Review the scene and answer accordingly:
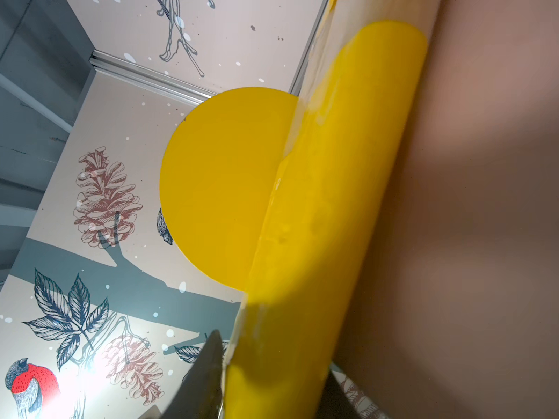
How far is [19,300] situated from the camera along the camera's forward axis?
496mm

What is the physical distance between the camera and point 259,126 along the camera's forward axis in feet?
0.81

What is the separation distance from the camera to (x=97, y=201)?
56.0cm

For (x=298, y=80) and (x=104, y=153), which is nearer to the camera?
(x=298, y=80)

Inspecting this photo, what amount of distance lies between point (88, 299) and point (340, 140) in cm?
70.2

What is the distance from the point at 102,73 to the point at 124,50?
4.32 inches

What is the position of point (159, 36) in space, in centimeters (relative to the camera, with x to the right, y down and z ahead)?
(-26.7, -35.8, 49.1)

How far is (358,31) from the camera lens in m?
0.06

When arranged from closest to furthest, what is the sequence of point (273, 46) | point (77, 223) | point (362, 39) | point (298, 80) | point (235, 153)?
point (362, 39), point (235, 153), point (273, 46), point (298, 80), point (77, 223)

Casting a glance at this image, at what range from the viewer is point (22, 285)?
50.1 cm

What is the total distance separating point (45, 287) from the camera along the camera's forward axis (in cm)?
51.2

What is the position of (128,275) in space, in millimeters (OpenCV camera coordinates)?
(-376, 153, 555)

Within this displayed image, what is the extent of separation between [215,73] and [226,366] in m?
0.61

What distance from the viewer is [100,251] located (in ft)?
1.80

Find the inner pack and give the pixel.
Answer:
[324,217]

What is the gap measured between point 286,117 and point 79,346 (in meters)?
0.67

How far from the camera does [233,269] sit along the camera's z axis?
0.714 ft

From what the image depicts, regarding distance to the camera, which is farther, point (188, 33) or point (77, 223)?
point (77, 223)
